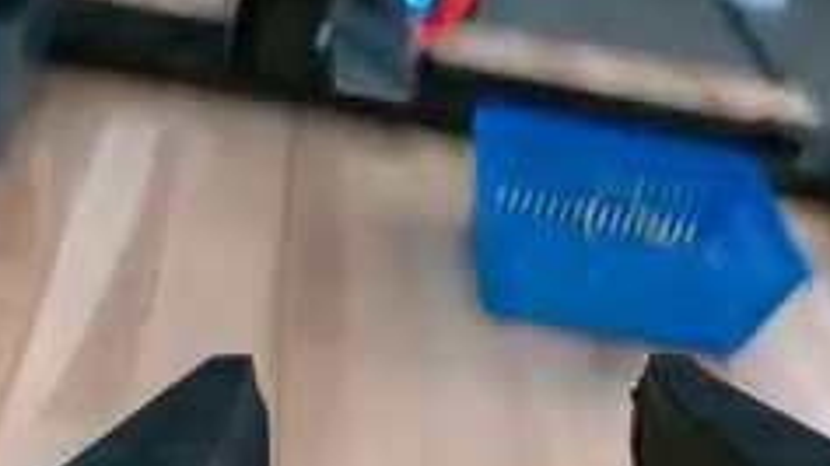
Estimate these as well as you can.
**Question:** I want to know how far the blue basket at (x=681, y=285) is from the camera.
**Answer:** About 51.2 centimeters

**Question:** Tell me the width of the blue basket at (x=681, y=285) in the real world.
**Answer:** About 15.5 centimeters

